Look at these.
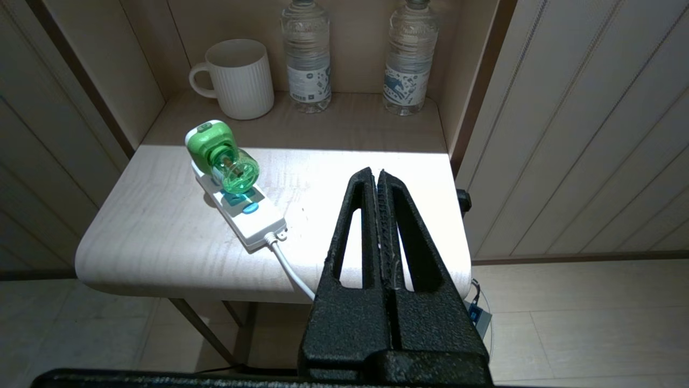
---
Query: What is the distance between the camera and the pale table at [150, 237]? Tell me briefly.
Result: 0.414 meters, roughly.
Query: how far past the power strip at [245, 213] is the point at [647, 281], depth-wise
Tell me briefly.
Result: Something like 0.778 meters.
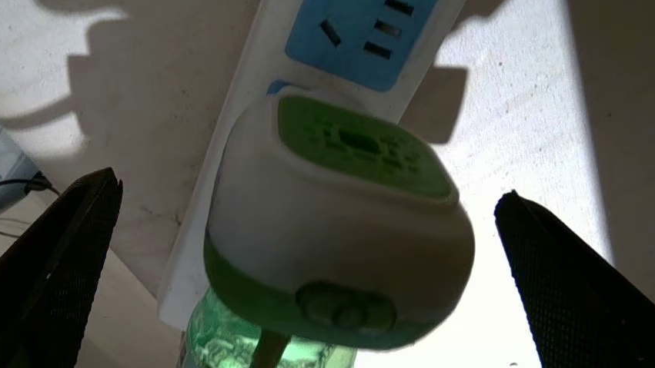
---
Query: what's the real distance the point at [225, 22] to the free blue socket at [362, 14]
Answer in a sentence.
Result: That's roughly 0.043 meters.
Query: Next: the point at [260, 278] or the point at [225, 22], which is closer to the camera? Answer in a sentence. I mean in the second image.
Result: That's the point at [260, 278].
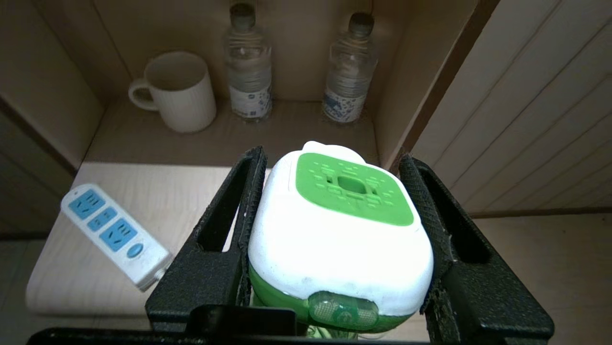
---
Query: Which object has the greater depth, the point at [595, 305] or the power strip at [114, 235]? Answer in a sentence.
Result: The point at [595, 305] is deeper.
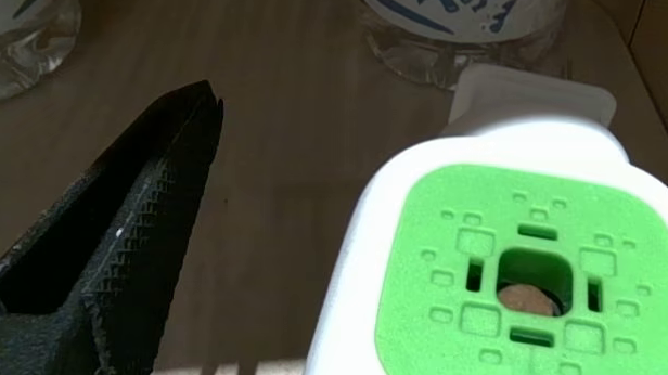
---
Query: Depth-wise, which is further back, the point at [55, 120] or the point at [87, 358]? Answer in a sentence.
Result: That would be the point at [55, 120].
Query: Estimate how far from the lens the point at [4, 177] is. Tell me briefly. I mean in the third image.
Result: 0.712 meters.
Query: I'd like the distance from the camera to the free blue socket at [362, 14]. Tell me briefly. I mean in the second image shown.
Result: Depth: 0.151 meters.
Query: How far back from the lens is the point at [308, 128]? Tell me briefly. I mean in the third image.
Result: Close to 0.527 meters.
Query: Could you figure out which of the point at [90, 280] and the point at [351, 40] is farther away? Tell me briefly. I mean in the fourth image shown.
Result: The point at [351, 40], by depth.
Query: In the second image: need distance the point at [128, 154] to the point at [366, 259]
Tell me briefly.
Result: ~0.122 meters
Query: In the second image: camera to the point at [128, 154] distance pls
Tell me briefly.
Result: 0.175 meters from the camera.
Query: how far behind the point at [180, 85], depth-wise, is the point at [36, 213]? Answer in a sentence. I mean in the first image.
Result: The point at [36, 213] is farther by 0.252 meters.
